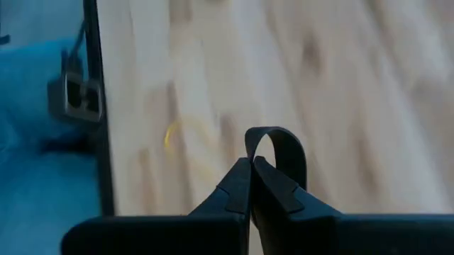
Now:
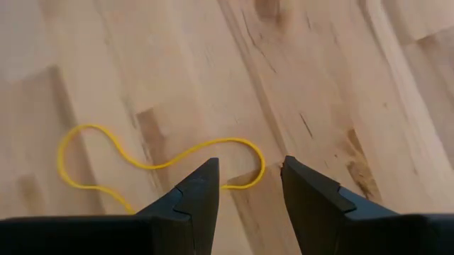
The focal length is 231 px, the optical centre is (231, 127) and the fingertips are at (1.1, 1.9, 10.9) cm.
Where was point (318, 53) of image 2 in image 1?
[342, 86]
